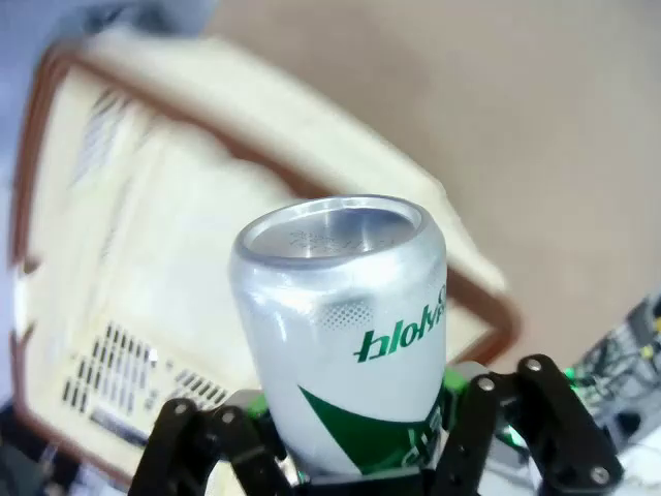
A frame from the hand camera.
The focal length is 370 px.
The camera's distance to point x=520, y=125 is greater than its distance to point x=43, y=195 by 146 mm.
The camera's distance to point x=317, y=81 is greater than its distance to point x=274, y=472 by 217 mm.
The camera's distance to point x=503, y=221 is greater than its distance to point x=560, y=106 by 61 mm.
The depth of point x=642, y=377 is 603 mm.
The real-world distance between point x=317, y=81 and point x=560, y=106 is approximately 228 mm.
